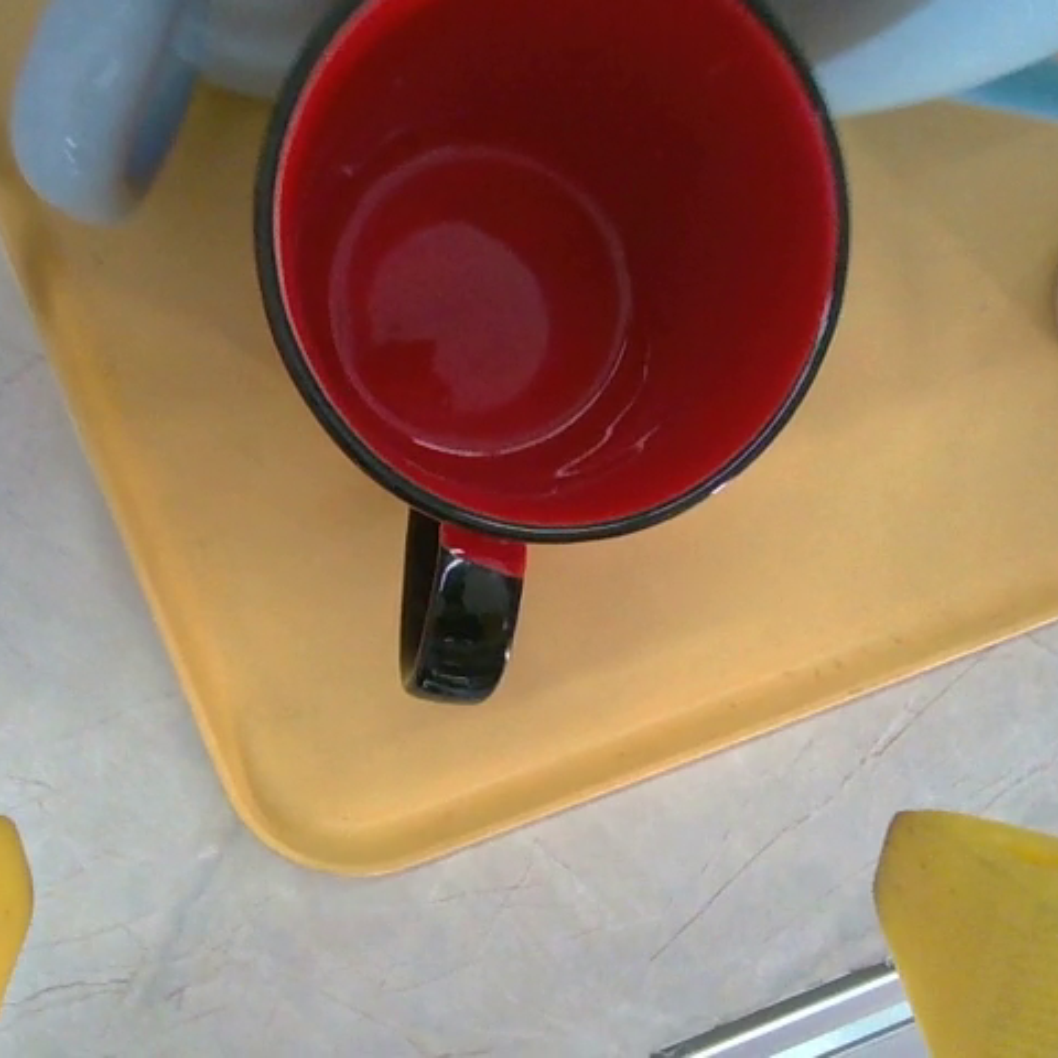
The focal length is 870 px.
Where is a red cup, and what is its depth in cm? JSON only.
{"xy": [556, 252], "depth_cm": 19.9}
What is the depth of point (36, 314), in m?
0.19
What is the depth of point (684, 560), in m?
0.22
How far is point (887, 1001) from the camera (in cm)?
25.1
